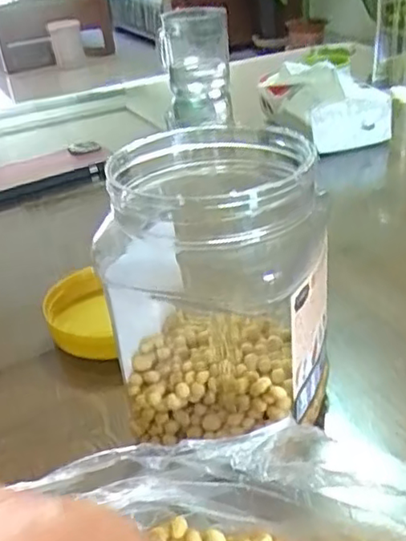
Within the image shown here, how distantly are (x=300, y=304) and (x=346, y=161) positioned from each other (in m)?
0.43

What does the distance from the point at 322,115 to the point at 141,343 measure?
1.285ft

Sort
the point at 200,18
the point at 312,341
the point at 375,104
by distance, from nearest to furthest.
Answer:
the point at 312,341, the point at 375,104, the point at 200,18

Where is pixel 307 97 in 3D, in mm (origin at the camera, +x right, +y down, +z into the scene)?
(111, -182, 675)

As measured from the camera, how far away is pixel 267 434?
24.3 centimetres

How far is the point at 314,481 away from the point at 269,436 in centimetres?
2.5

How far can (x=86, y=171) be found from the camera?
664mm

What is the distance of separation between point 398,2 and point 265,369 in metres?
0.59

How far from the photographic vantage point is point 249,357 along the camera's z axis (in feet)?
0.97

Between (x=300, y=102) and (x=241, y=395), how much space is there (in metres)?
0.47

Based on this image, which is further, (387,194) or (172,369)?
(387,194)

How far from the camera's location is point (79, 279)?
17.32 inches

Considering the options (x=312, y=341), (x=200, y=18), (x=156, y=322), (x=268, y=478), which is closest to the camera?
(x=268, y=478)

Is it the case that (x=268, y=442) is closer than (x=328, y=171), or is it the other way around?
(x=268, y=442)

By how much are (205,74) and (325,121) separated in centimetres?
32.4

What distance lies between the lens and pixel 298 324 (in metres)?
0.26

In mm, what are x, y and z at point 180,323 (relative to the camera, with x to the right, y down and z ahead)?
(-12, 29, 338)

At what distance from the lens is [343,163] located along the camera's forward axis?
2.155 feet

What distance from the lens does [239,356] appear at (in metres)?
0.30

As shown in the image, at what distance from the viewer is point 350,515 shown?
0.735 ft

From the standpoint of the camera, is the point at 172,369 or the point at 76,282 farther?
the point at 76,282

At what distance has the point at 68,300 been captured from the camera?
0.45 metres

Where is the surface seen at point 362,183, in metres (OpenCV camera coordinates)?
(0.171, -0.093, 0.675)
